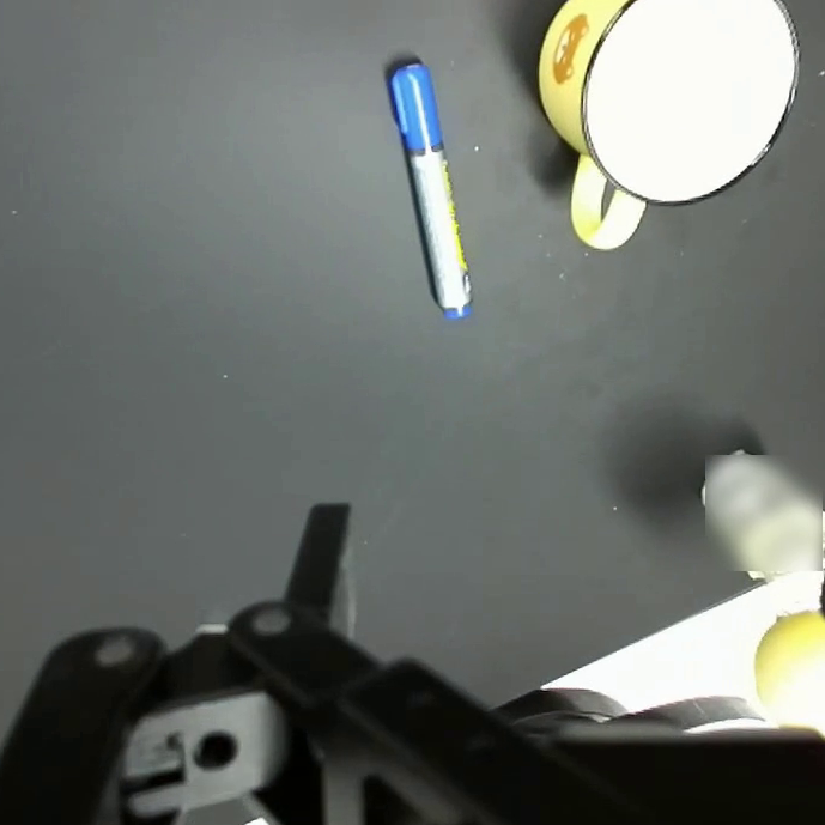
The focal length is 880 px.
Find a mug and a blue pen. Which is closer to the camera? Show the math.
Mug: pixel (667, 73), depth ≈ 36.4 cm
Blue pen: pixel (411, 79), depth ≈ 41.6 cm
Compare the depths: 36.4 < 41.6
Closer to the camera: mug
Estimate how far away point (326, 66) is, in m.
0.42
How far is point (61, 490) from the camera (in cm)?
50.2
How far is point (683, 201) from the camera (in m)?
0.39
